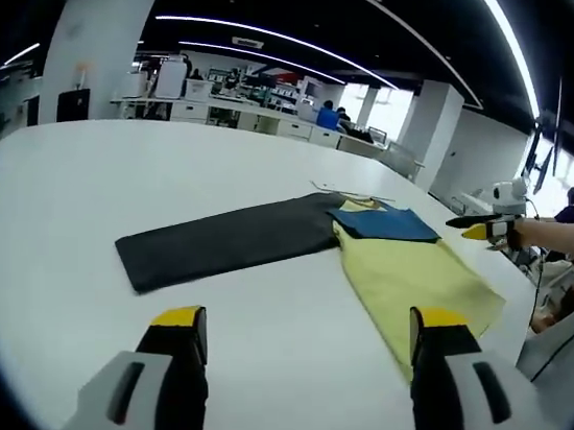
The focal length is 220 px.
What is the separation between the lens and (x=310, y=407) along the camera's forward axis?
0.125m

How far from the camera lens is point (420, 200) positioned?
0.751m

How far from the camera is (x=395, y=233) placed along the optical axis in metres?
0.417

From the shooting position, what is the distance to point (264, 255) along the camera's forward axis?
0.276 m

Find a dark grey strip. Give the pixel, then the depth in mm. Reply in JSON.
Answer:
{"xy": [228, 241], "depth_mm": 280}

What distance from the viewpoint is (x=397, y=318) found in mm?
224

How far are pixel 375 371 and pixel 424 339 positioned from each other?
0.456 ft

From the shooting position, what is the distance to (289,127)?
2346 mm

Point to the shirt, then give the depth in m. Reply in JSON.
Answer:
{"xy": [415, 280], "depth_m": 0.298}

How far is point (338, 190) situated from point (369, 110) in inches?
252.93

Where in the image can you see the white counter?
(54,222)

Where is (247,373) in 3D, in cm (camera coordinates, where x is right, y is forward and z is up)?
(-3.5, 14.6, -13.0)

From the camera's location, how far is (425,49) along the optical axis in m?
2.415

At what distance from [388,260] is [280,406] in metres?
0.282

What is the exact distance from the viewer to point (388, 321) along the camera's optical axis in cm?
21.9

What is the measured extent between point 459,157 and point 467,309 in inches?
209.55

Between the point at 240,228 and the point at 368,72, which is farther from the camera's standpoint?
the point at 368,72

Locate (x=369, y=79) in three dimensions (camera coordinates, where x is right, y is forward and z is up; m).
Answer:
(2.402, 5.388, 4.097)

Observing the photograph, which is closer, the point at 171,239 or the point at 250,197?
the point at 171,239

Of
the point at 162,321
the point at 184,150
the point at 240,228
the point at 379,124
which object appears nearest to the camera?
the point at 162,321
